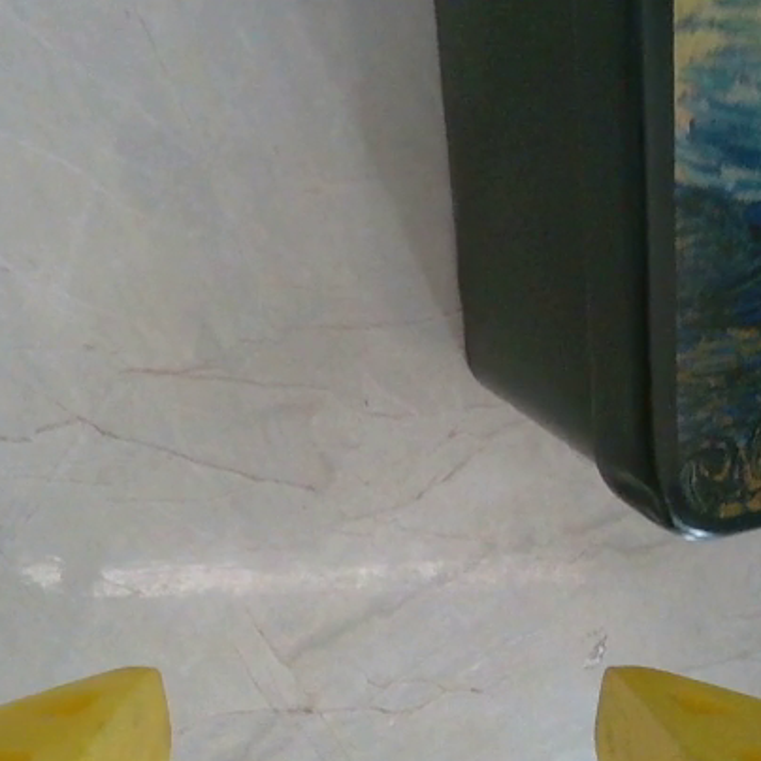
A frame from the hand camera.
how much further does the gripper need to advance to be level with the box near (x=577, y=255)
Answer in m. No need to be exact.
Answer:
0.05 m.
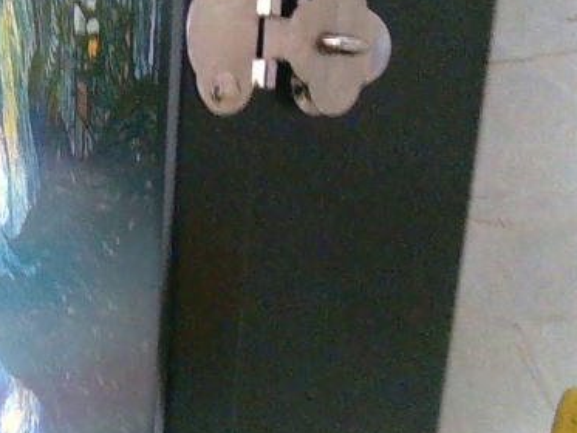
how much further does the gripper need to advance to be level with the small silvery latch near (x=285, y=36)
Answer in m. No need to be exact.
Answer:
0.03 m.
